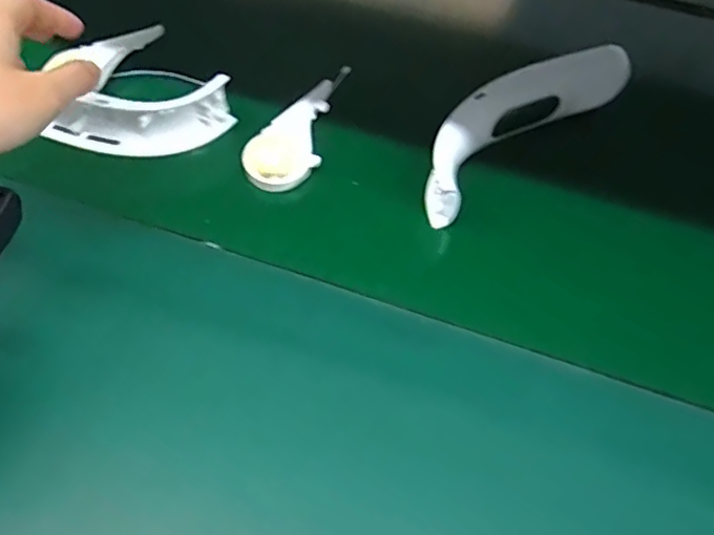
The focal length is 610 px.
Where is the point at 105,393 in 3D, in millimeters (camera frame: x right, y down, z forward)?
(-157, 79, 382)

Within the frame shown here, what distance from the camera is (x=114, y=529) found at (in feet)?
1.218

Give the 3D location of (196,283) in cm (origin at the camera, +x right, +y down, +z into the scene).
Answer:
(-10.4, 1.1, 39.5)

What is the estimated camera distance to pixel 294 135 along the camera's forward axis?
43.7 centimetres

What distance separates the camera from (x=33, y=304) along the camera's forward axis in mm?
375

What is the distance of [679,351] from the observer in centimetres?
49.2

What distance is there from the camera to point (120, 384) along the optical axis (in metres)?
0.386

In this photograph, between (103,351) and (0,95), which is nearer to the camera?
(0,95)

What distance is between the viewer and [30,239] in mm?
374

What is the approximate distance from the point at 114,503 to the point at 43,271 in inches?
5.88

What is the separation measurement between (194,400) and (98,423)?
0.059m

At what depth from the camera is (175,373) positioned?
15.29 inches

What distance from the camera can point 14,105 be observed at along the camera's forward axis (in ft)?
0.974

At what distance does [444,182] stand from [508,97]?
8.9 cm

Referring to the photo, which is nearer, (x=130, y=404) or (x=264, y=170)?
(x=130, y=404)

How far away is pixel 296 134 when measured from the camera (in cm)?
43.8

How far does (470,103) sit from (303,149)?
12.1 centimetres

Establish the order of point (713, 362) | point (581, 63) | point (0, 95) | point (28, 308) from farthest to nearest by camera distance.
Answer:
point (713, 362) > point (581, 63) > point (28, 308) > point (0, 95)

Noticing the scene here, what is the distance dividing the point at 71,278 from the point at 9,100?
124 mm

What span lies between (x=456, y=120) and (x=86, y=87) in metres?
0.231

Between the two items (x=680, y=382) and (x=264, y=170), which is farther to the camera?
(x=680, y=382)

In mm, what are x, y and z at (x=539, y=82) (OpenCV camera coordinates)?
(127, -129, 425)

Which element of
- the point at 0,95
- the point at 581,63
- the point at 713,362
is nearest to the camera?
the point at 0,95
